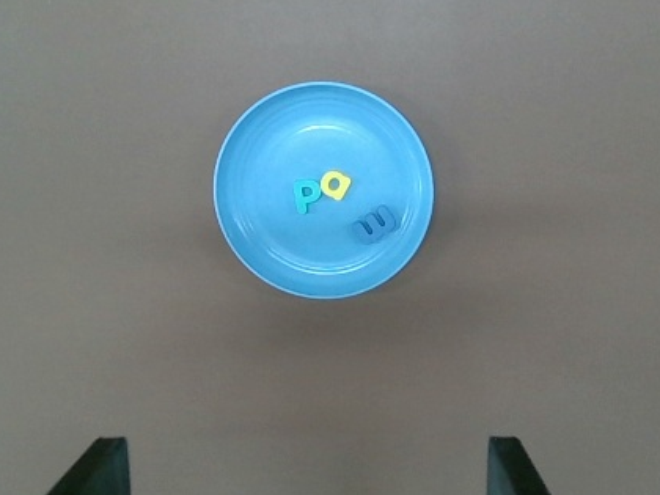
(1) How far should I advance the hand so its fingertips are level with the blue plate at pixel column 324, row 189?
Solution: 15.9 inches
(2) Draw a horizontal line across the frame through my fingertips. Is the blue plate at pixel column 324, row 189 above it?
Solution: yes
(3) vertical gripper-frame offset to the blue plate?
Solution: 2.2 inches up
